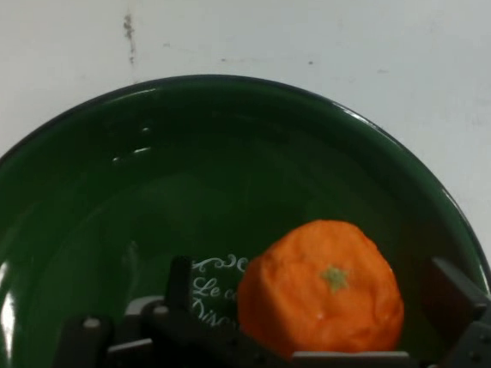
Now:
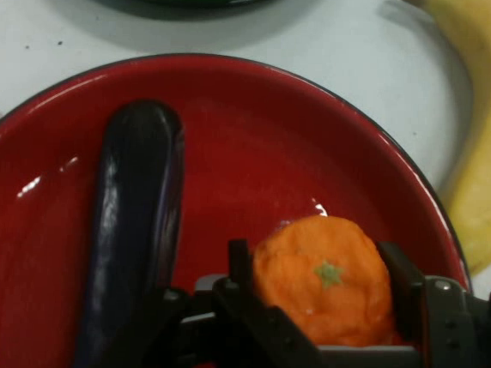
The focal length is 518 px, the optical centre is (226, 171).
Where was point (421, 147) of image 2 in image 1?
out of view
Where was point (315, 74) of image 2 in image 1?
out of view
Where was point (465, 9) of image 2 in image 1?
out of view
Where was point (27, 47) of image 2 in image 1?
out of view
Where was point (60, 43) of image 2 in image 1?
out of view
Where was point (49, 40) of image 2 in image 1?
out of view
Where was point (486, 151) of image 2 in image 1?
out of view
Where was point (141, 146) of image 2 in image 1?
out of view
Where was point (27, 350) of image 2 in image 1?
out of view
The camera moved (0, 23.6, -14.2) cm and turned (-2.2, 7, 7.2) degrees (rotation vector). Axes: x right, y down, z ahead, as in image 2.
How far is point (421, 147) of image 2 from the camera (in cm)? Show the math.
In image 1: out of view, so can't triangulate
Estimated depth: about 29.4 cm
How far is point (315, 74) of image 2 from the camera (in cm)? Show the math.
In image 1: out of view, so can't triangulate
Estimated depth: about 31.2 cm
